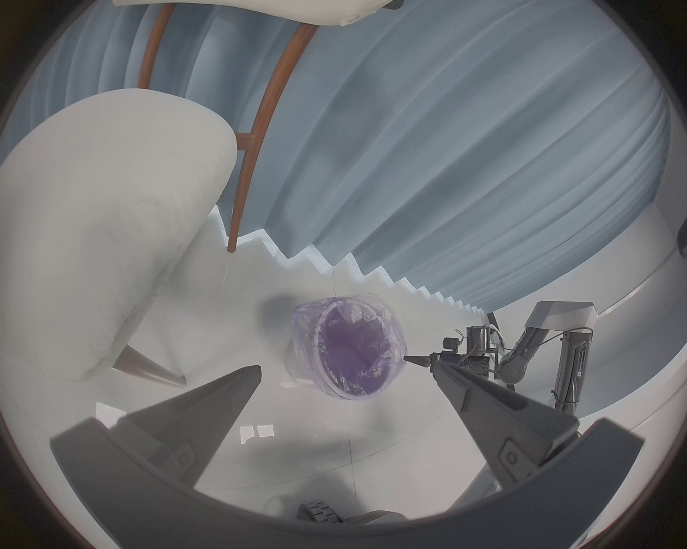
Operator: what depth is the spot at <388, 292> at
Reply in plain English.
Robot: Roughly 37.0 inches from the viewpoint.
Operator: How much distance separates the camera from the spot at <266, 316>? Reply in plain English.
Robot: It's 21.1 inches away.
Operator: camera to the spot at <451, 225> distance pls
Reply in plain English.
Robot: The camera is 27.0 inches from the spot at <451, 225>.
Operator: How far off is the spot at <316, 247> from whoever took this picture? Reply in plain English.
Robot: Maybe 29.1 inches.
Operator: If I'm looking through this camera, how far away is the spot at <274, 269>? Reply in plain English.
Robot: Around 24.8 inches.
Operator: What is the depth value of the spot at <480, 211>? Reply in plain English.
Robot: It's about 23.8 inches away.
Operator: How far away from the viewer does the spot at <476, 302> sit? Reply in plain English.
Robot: I'd estimate 59.6 inches.
